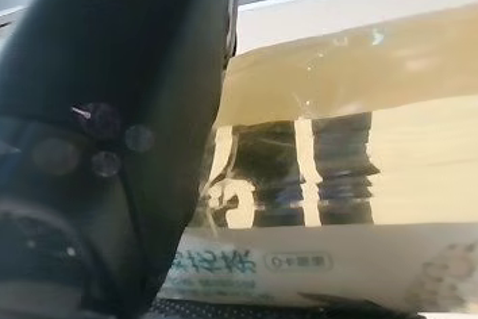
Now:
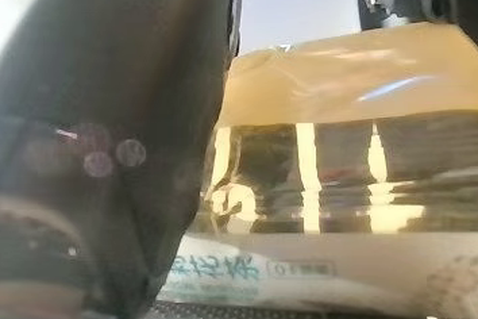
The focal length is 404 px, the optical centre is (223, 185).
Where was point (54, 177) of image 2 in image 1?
moved
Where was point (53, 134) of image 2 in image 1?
moved
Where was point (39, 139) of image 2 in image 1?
moved
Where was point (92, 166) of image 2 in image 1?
moved
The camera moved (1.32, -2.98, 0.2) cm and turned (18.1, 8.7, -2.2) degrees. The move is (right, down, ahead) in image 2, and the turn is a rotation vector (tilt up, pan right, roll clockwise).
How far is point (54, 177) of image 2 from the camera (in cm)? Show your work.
In image 1: it moved, so can't triangulate
Estimated depth ≈ 4.5 cm
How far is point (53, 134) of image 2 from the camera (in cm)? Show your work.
In image 1: it moved, so can't triangulate
Estimated depth ≈ 4.5 cm
